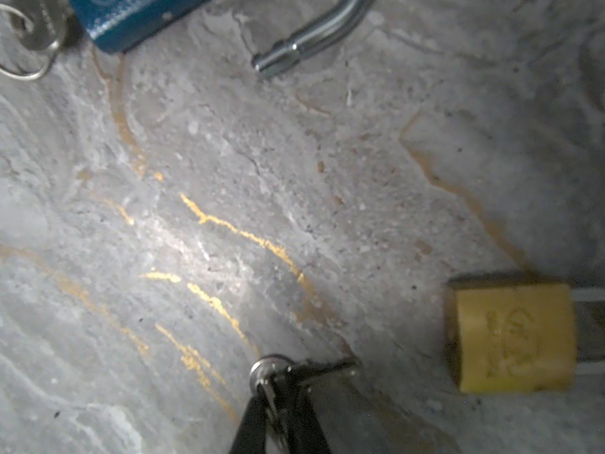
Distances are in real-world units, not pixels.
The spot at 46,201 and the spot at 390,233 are 104 millimeters apart.
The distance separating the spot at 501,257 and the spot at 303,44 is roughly 71 millimeters.
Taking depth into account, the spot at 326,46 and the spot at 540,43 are 50 millimeters apart.
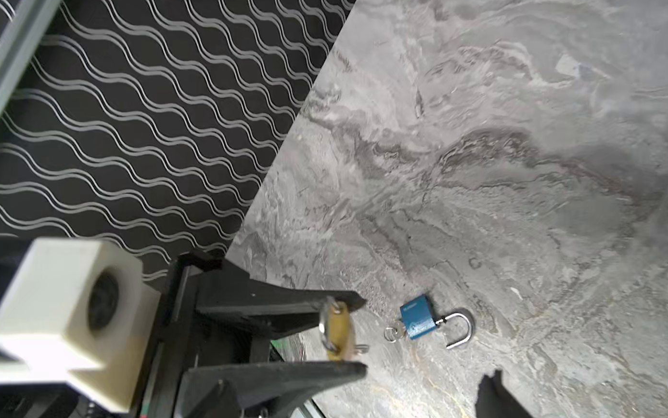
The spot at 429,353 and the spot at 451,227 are 137 millimeters apart.
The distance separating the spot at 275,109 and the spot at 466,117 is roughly 447 millimeters.
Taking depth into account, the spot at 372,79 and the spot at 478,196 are 299 millimeters apart.
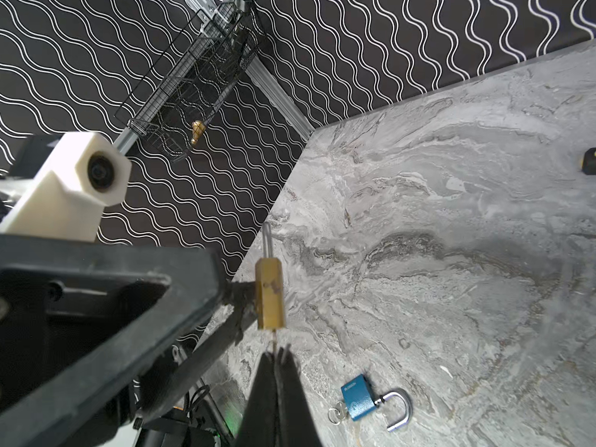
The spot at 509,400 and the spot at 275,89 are 811 millimeters apart.
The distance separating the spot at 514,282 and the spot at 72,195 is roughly 401 millimeters.
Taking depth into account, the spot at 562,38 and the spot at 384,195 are 341 millimeters apart.
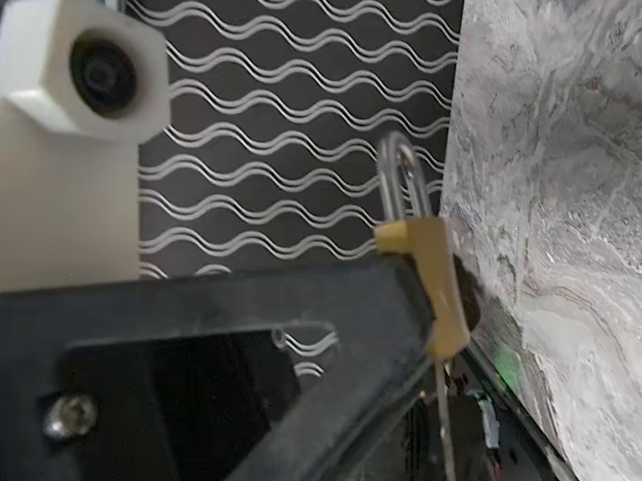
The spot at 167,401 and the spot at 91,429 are 17 millimeters apart.
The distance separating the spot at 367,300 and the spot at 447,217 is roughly 535 millimeters.
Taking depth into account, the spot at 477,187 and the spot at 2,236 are 432 millimeters apart.
